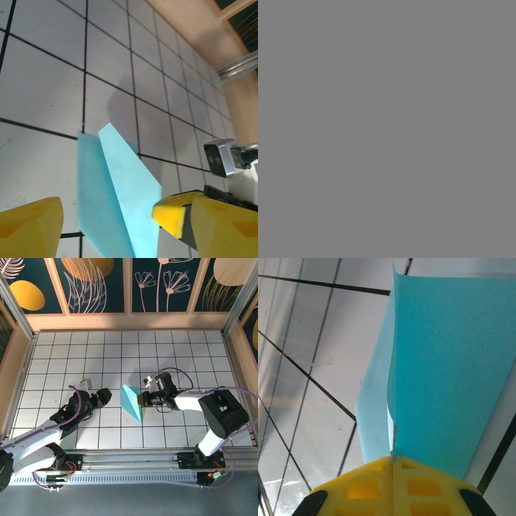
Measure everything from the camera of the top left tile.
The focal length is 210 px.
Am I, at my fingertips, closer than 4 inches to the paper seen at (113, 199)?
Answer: nope
